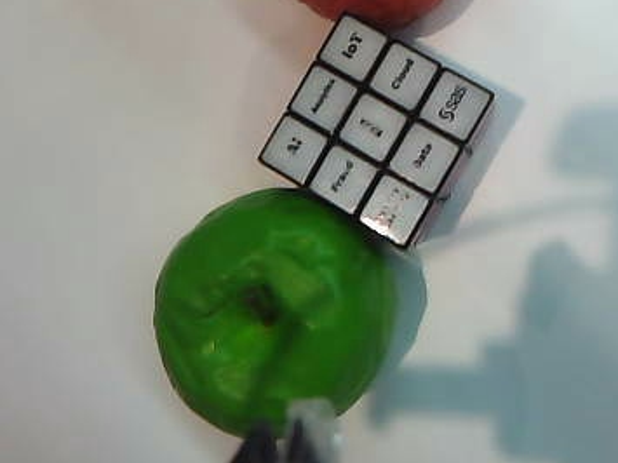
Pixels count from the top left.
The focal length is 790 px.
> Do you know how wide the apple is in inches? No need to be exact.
~3 inches.
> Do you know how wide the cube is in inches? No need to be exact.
~2 inches.
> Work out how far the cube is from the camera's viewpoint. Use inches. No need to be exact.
~10 inches.
